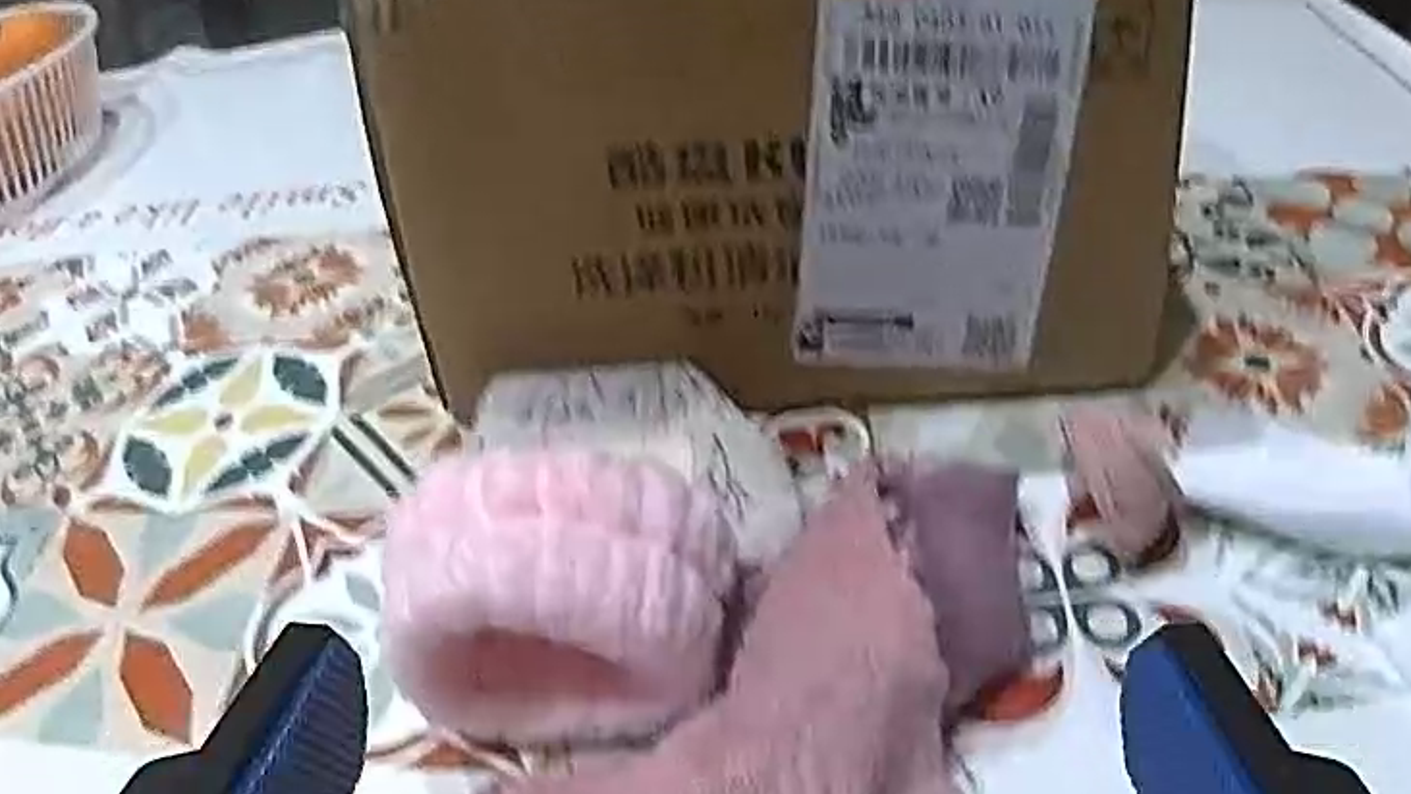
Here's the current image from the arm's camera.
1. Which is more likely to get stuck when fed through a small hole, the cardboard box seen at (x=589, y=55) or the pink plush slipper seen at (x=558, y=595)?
the cardboard box
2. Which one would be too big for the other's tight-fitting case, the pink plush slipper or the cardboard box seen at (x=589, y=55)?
the cardboard box
